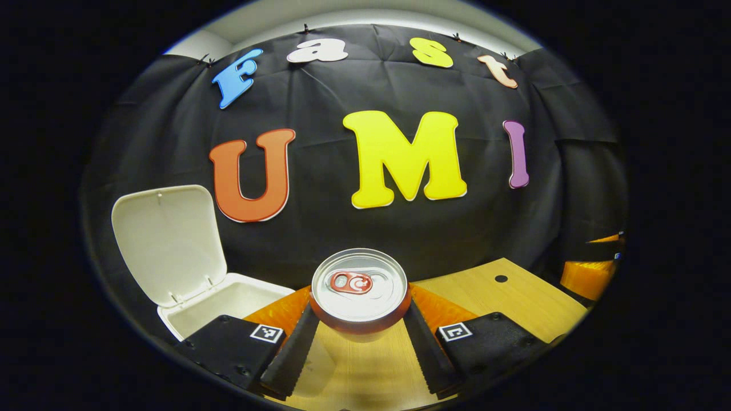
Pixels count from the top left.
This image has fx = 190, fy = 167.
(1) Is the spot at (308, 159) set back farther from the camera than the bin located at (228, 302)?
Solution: yep
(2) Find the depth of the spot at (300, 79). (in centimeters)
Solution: 42.0 centimeters
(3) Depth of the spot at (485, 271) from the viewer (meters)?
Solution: 0.546 meters
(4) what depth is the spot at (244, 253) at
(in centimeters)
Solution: 45.5 centimeters
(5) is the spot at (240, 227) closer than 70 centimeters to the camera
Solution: yep
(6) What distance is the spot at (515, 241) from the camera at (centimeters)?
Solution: 53.0 centimeters
